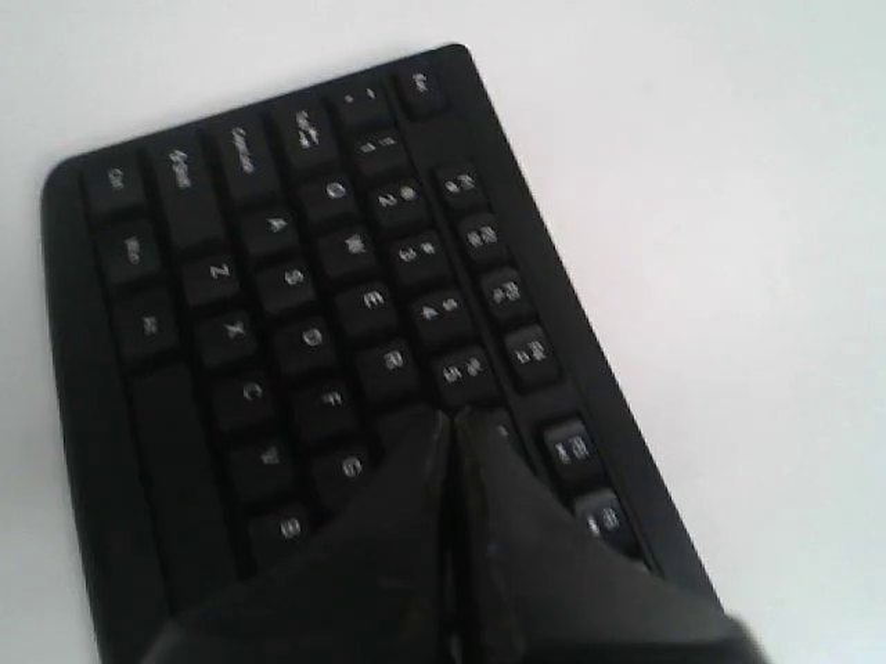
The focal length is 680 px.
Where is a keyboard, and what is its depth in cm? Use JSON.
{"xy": [287, 275], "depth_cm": 19.8}
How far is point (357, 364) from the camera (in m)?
0.189
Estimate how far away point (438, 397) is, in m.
0.187
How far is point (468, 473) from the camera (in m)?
0.093
